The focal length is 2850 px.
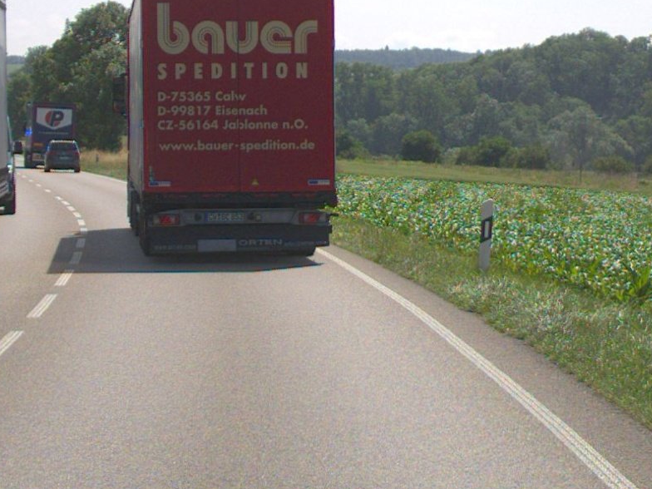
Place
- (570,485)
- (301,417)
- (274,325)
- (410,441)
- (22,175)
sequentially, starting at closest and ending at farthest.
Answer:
(570,485), (410,441), (301,417), (274,325), (22,175)

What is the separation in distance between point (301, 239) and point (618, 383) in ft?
60.5

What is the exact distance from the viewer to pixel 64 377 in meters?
18.8

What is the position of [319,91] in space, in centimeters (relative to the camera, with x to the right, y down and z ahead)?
(-8, -195, 3652)

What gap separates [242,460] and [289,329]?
9686mm

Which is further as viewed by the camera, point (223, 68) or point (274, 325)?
point (223, 68)

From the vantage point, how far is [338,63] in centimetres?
3648

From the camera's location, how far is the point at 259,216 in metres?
36.7

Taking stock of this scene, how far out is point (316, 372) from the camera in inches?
768

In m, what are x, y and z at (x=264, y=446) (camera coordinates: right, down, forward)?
(-0.31, 1.03, 14.69)

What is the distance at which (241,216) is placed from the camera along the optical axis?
36.9m

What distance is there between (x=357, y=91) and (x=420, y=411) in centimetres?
1980

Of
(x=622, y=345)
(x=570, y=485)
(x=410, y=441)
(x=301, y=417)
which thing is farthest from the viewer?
(x=622, y=345)

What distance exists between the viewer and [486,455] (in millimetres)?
14243

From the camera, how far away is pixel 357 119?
3630cm

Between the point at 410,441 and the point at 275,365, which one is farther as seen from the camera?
the point at 275,365

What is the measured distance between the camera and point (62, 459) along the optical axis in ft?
46.2

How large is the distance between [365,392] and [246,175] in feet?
61.1

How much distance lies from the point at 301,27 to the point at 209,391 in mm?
18810

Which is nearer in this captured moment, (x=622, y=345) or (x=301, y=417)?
(x=301, y=417)

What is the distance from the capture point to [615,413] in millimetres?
16488

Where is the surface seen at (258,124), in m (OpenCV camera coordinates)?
(-0.87, -1.53, 36.49)

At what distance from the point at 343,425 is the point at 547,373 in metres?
3.84
